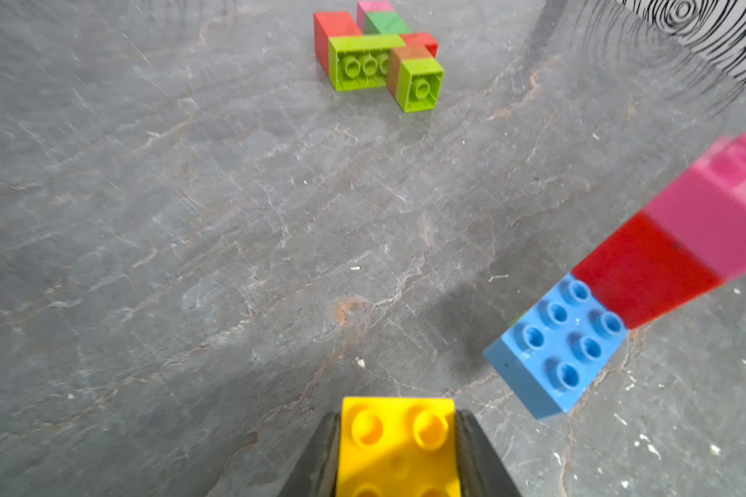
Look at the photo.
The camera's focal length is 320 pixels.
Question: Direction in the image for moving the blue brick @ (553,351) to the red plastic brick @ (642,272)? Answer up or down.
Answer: Up.

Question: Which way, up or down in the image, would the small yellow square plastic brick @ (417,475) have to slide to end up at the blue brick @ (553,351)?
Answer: Up.

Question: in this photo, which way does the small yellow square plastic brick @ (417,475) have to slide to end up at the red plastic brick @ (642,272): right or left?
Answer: Right.

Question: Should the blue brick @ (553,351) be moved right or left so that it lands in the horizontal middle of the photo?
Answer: Left.

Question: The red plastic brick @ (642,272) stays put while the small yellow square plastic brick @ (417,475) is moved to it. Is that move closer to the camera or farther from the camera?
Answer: Farther.

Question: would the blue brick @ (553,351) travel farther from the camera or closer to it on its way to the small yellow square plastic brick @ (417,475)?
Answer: Closer.

